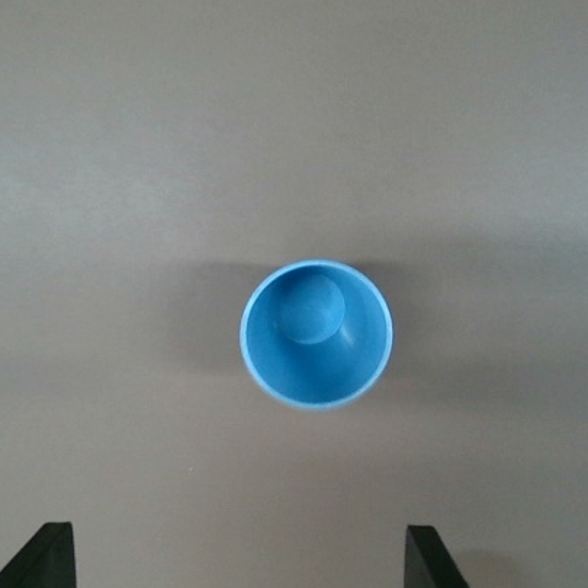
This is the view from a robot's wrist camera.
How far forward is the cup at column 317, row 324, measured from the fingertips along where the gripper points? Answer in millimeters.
253 millimeters
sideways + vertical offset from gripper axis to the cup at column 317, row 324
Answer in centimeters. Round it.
Right by 4 centimeters, up by 6 centimeters
